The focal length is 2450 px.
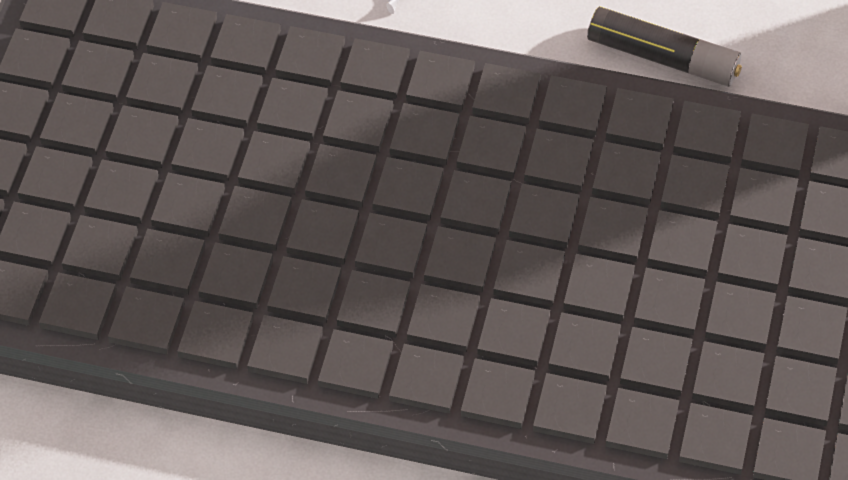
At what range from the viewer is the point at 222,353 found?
63.8 centimetres

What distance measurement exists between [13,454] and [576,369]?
0.149 m

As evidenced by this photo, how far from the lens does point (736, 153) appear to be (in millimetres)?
676

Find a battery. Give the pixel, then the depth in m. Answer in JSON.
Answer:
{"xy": [664, 46], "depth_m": 0.702}

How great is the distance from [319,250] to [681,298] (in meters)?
0.097

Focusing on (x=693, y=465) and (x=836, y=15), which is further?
(x=836, y=15)

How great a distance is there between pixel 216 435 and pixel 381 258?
0.064 metres

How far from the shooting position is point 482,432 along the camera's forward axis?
628 millimetres

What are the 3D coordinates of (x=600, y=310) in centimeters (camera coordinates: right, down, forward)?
(4.7, 1.9, 64.4)

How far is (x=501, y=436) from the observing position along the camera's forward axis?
62.7cm

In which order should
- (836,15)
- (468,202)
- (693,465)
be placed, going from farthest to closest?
(836,15)
(468,202)
(693,465)

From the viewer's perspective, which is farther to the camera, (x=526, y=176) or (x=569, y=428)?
(x=526, y=176)

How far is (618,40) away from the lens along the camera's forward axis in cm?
70.6

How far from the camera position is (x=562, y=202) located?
663mm

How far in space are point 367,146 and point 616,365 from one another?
9.6 centimetres

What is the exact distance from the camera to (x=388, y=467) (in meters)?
0.638

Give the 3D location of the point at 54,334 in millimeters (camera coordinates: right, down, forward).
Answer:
(-97, 25, 645)

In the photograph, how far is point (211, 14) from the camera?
0.700 m
